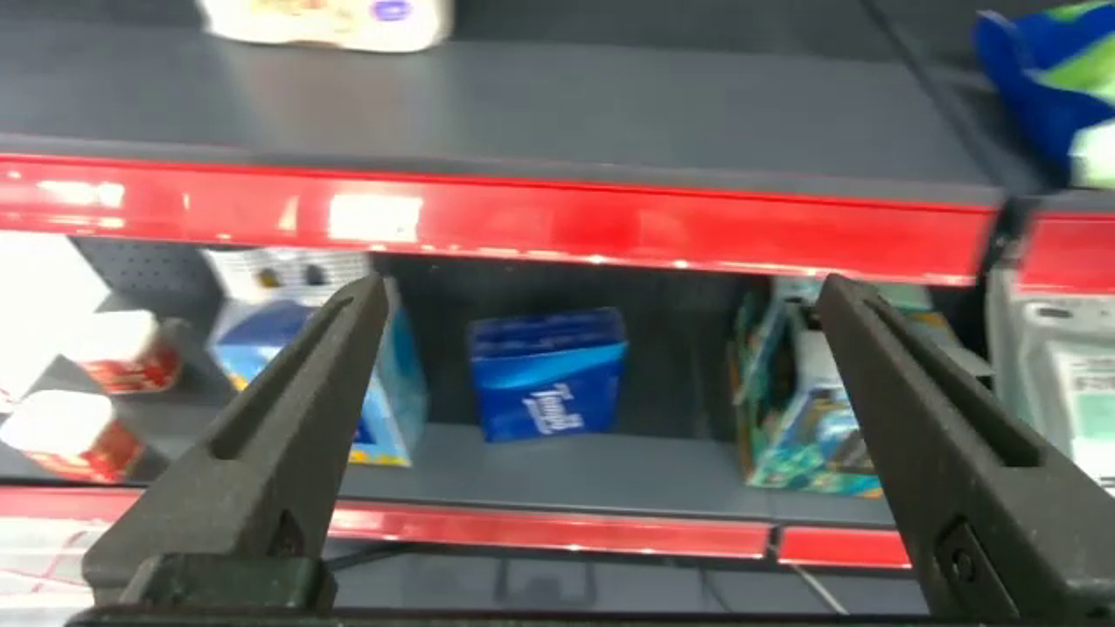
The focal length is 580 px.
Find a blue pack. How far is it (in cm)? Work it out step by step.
Location: (547, 359)
Edge pixels: (474, 383), (621, 367)
Size in pixels = sqrt((621 - 474)**2 + (383 - 367)**2) = 148 px
True size ~ 15.1 cm
Depth = focal length * true size / size in pixels = 580 * 15.1 / 148 = 59.2 cm
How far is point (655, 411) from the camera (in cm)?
70.8
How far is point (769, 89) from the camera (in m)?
0.348
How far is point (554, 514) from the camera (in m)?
0.622
